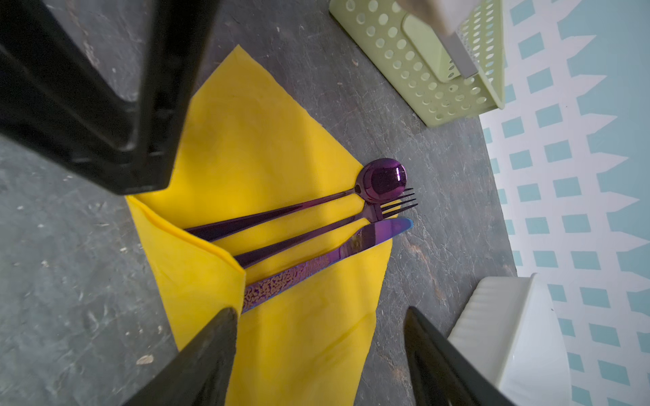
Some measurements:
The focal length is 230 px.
Q: Can you tell me the distance from the gripper's fingers to the green basket at x=422, y=87? No need to be exact.
A: About 26 centimetres
